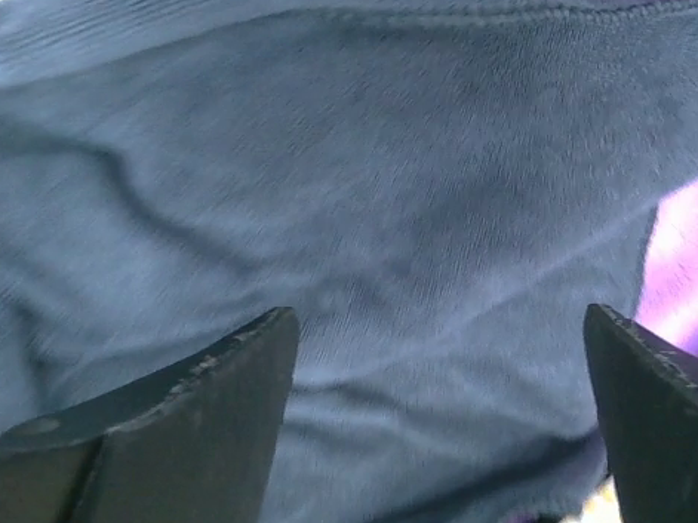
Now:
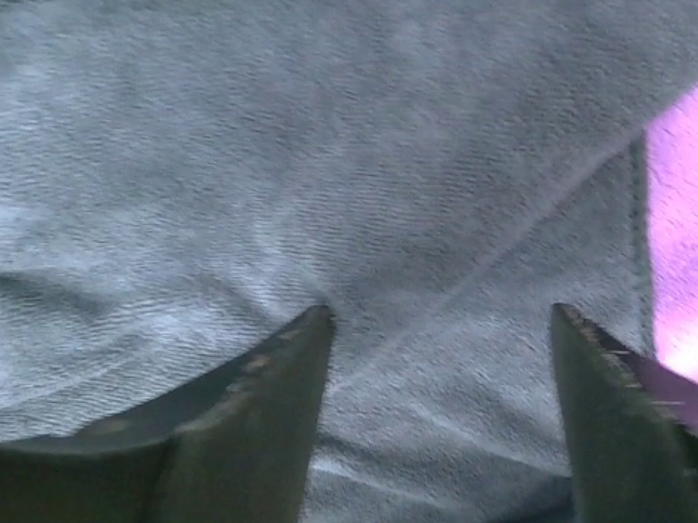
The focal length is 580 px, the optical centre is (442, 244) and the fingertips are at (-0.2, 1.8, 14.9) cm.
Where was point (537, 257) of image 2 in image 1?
[572, 266]
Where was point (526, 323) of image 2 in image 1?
[551, 315]
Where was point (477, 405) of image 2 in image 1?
[500, 375]
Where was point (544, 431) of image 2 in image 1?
[547, 398]
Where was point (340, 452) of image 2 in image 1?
[390, 409]
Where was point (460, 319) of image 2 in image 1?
[502, 309]
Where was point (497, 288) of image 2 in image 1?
[540, 287]
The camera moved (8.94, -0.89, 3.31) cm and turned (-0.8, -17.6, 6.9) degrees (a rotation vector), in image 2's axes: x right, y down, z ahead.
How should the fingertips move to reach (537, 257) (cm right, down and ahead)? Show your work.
In image 1: (572, 266)
Lens distortion: small
Without the rotation = (572, 266) rotated by (0.8, 17.6, -6.9) degrees = (781, 231)
Shift in x = 781 - 537 = 244 px
Pixels from centre = 781 - 442 = 339 px
Depth = (focal length * move right - pixels from centre * move ahead) / shift = (580 * 8.94 - 339 * 3.31) / 244 = (5185.2 - 1122.09) / 244 = 4063.11 / 244 = 16.7 cm
Right of the camera = (x - centre x) * depth / focal length = (537 - 442) * 16.7 / 580 = 2.7 cm
Down from the camera = (y - centre y) * depth / focal length = (257 - 244) * 16.7 / 580 = 0.4 cm
Offset = (right, down, depth) - fingertips = (2.7, 0.4, 16.7) - (-0.2, 1.8, 14.9) = (2.9, -1.4, 1.8) cm
Would the fingertips close on that exact spot? no
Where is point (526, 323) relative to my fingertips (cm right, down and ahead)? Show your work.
In image 1: (551, 315)
Lens distortion: small
Without the rotation = (551, 315) rotated by (0.8, 17.6, -6.9) degrees = (761, 288)
Shift in x = 761 - 526 = 235 px
Pixels from centre = 761 - 442 = 319 px
Depth = (focal length * move right - pixels from centre * move ahead) / shift = (580 * 8.94 - 319 * 3.31) / 235 = (5185.2 - 1055.89) / 235 = 4129.31 / 235 = 17.6 cm
Right of the camera = (x - centre x) * depth / focal length = (526 - 442) * 17.6 / 580 = 2.5 cm
Down from the camera = (y - centre y) * depth / focal length = (323 - 244) * 17.6 / 580 = 2.4 cm
Offset = (right, down, depth) - fingertips = (2.5, 2.4, 17.6) - (-0.2, 1.8, 14.9) = (2.7, 0.6, 2.7) cm
Would the fingertips close on that exact spot? no
